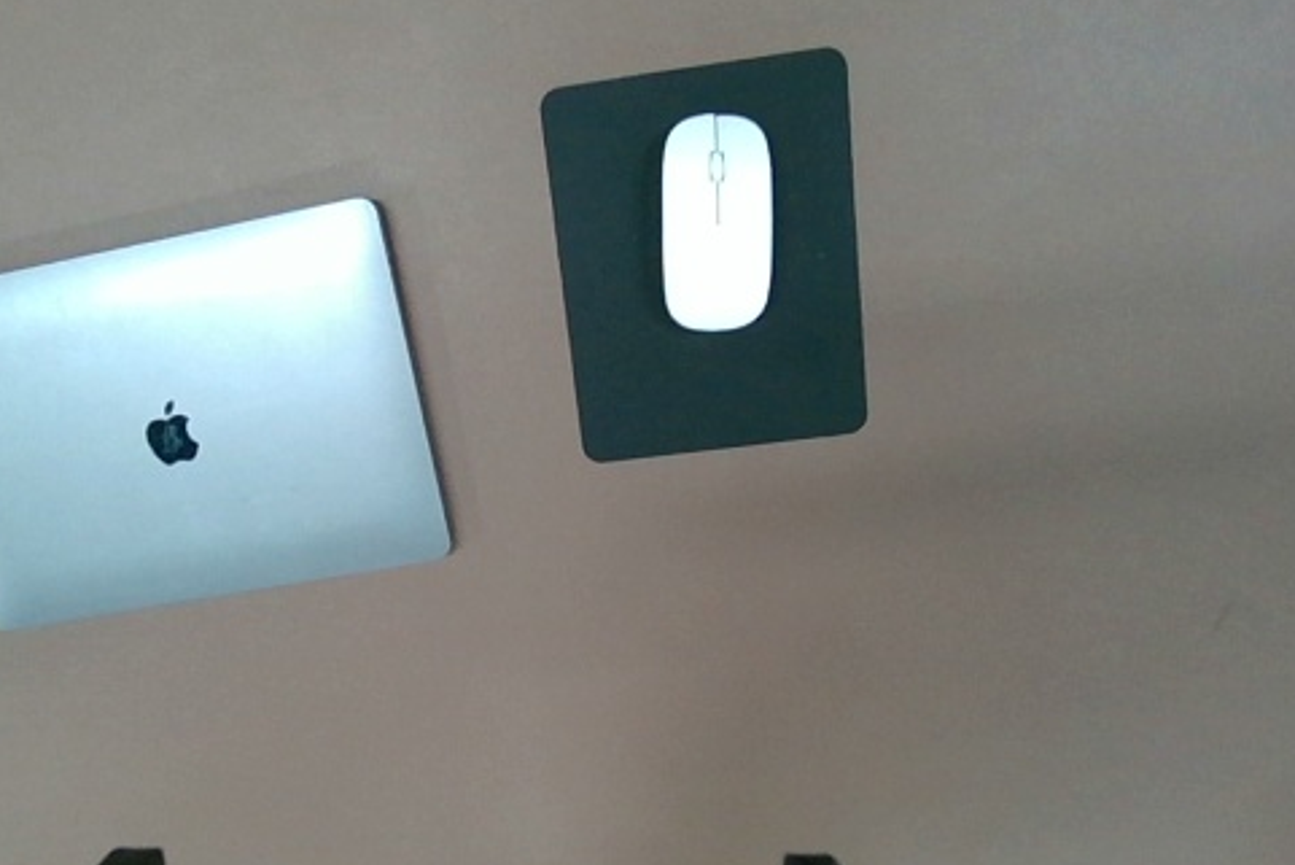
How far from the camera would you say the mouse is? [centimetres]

approximately 55.5 cm

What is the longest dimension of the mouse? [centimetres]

approximately 11.3 cm

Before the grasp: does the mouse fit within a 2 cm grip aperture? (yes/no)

no

